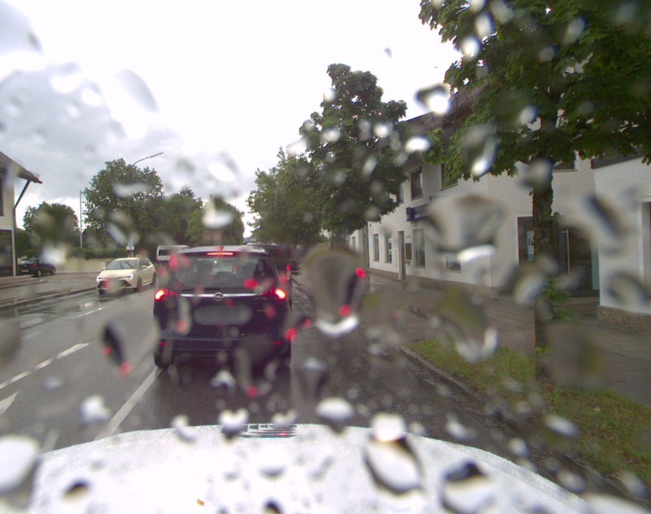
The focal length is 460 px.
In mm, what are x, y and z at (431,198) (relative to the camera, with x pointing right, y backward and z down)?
(3367, -15987, -1926)

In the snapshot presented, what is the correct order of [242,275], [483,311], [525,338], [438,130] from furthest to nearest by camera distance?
1. [483,311]
2. [525,338]
3. [438,130]
4. [242,275]

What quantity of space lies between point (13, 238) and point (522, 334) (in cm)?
2658

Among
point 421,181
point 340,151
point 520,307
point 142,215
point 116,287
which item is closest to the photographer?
point 520,307

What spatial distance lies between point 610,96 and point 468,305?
29.2ft

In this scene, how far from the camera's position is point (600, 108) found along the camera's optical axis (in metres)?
4.28

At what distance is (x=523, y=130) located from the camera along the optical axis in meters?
5.31

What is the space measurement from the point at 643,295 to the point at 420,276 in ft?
38.5

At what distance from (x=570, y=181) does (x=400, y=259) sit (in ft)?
33.2

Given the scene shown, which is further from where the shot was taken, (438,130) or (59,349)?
(59,349)

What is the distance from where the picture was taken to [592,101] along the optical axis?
422 cm

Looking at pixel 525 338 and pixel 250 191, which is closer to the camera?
pixel 525 338

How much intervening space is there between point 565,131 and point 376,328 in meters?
4.99

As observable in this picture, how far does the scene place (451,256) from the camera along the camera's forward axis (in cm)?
1763

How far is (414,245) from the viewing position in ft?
69.4

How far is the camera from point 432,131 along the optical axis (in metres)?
6.15

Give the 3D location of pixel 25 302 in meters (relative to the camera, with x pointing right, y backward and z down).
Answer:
(-10.54, -14.67, 1.61)

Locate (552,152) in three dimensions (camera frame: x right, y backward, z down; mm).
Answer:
(2133, -4841, -1000)

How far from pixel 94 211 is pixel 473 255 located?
37454 millimetres

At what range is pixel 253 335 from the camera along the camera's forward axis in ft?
17.6

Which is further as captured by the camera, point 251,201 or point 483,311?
point 251,201

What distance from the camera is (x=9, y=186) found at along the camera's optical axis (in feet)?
78.3

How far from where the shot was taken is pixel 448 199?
16022mm
